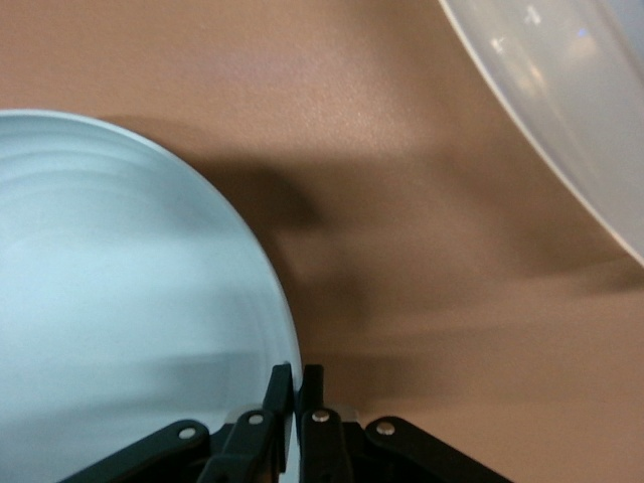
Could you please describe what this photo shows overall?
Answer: A light blue round plate sits on the left of a plain brown surface, with the tips of a black gripper at its edge. In the upper right corner, part of a translucent whitish object with a curved rim can be seen. Soft shadows fall across the surface between them.
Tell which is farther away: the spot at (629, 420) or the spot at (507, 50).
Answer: spot at (629, 420)
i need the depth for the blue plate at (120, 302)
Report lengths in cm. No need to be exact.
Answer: 16
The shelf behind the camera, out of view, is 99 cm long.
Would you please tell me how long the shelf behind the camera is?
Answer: 99 cm
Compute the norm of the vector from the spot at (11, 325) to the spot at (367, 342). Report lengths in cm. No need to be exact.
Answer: 15
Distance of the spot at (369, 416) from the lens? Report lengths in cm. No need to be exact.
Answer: 17
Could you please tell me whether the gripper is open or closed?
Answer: The gripper looks closed or nearly closed, with its two fingertips close together.
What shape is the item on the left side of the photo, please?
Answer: It is round, with a smoothly curved edge.
